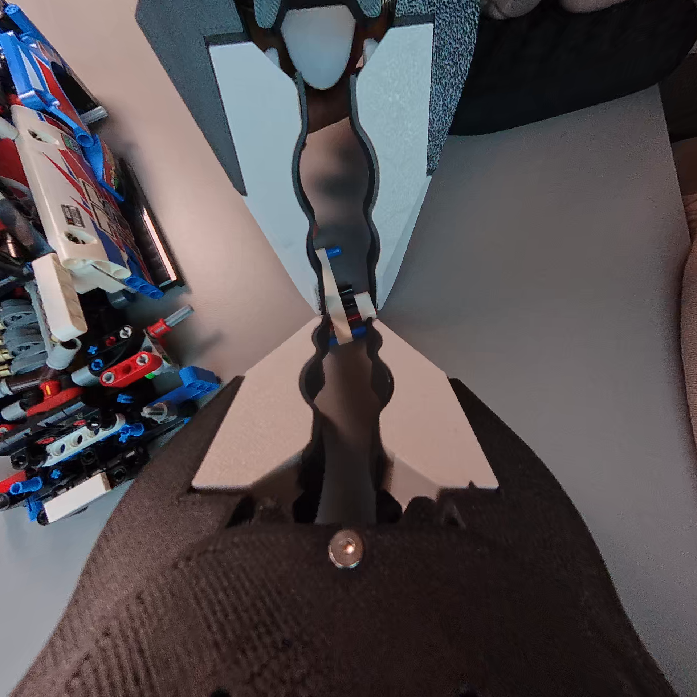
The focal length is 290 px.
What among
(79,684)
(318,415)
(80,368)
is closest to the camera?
(79,684)

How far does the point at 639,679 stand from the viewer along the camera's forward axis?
40 mm

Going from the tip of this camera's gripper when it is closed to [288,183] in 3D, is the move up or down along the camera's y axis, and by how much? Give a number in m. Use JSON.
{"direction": "up", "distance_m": 0.047}

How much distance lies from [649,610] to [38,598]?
26.7 centimetres

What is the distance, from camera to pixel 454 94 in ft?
0.321

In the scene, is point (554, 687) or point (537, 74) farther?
point (537, 74)

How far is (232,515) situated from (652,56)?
304mm

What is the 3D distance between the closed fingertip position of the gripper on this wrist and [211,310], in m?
0.078

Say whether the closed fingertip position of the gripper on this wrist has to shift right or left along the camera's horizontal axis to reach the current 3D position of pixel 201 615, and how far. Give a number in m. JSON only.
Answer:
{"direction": "left", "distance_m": 0.021}

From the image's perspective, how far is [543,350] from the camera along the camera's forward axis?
14.9cm

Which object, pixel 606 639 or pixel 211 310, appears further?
pixel 211 310

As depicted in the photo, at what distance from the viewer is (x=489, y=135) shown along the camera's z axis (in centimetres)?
18.1

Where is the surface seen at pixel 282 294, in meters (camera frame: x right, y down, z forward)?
(-0.037, -0.030, 0.164)

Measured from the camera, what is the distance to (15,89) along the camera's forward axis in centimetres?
14.7

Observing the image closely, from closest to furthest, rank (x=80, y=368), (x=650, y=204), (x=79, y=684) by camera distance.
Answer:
1. (x=79, y=684)
2. (x=80, y=368)
3. (x=650, y=204)

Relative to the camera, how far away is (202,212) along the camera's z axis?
179mm

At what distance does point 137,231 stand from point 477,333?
0.662 feet

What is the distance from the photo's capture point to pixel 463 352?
151 mm

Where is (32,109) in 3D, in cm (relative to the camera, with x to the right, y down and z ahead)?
(-15.8, -12.0, 14.7)

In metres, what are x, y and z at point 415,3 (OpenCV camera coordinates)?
(0.019, -0.100, 0.085)

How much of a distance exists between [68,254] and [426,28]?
15.4cm

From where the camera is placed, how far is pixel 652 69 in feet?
0.564

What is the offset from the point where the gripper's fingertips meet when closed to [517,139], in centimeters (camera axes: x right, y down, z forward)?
(10.4, -11.3, 2.6)

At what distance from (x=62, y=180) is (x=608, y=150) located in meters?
0.293

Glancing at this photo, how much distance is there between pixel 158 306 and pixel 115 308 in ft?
0.064

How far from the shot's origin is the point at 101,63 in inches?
8.35

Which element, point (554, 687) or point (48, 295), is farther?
point (48, 295)
